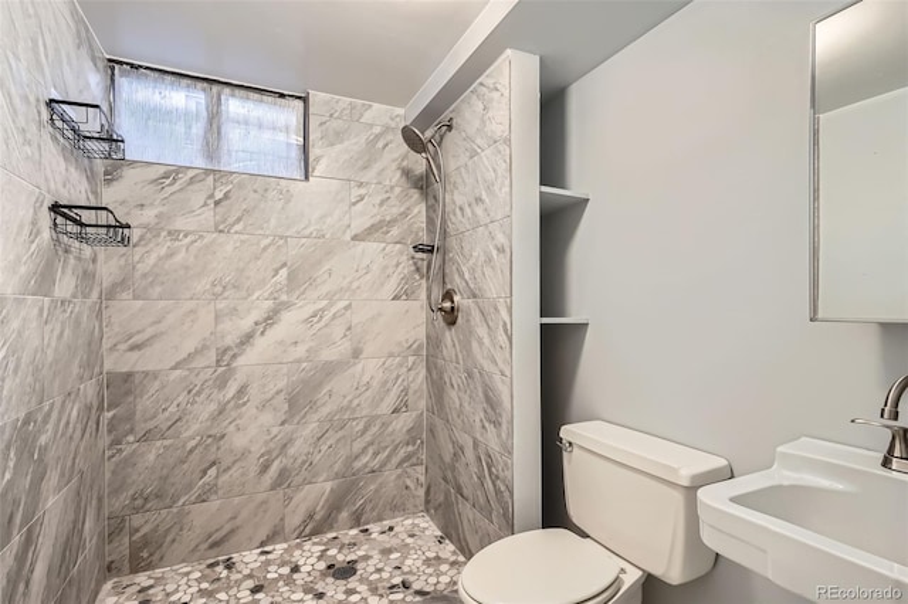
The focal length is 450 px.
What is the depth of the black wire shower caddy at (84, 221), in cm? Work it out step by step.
Edge pixels: (51, 221), (131, 229)
Real size ≈ 30.2 cm
Size in the image = sqrt((131 - 51)^2 + (229 - 221)^2) = 80 px
Distance from the camera = focal length * real size / size in the image = 450 * 30.2 / 80 = 169.9 cm
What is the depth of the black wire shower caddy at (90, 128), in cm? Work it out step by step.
Edge pixels: (46, 100), (124, 158)
Real size ≈ 35.0 cm
Size in the image = sqrt((124 - 46)^2 + (158 - 100)^2) = 97 px
Distance from the camera = focal length * real size / size in the image = 450 * 35.0 / 97 = 162.4 cm
